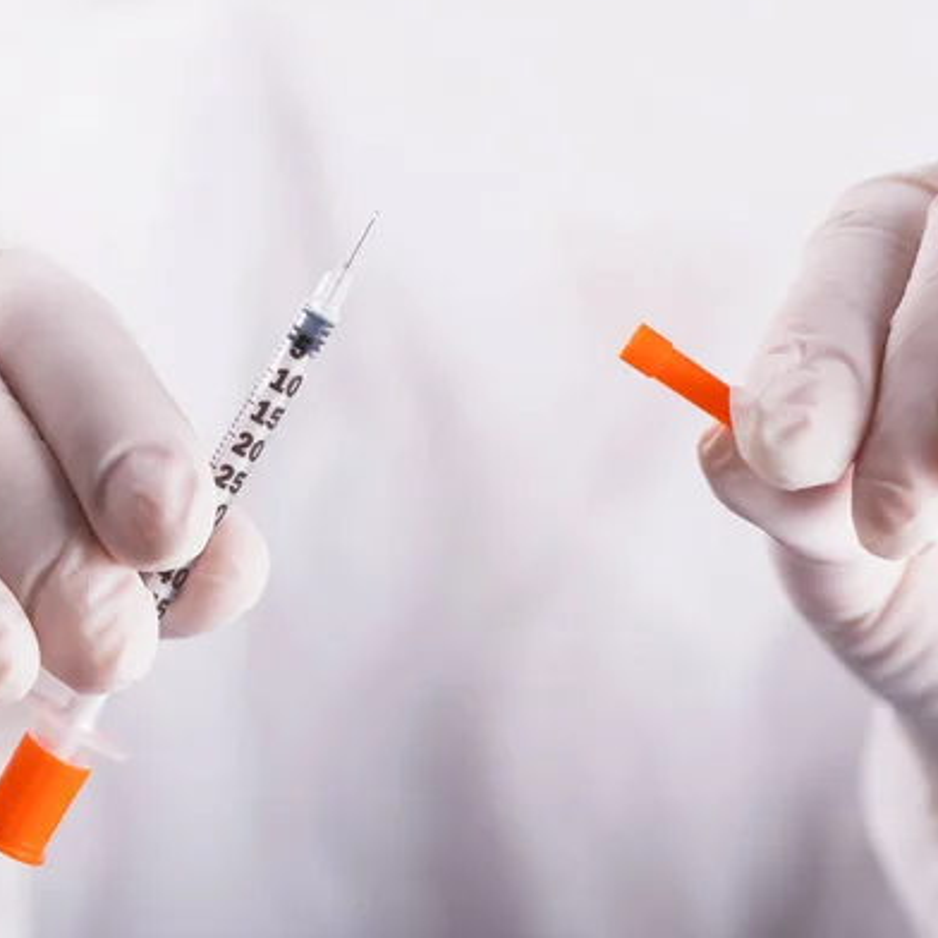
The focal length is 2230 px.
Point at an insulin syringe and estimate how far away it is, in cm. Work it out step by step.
Pixel: (77, 714)
Opposite edges: (1, 848), (374, 221)
Size in pixels = √((374 − 1)² + (848 − 221)²) = 730 px
Real size ≈ 9.4 cm
Depth = focal length × real size / size in pixels = 2230 × 9.4 / 730 = 28.7 cm
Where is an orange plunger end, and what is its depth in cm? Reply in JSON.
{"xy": [29, 802], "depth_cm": 28.2}
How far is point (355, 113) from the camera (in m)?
0.41
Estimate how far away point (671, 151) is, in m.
0.41
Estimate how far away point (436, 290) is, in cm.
41.3
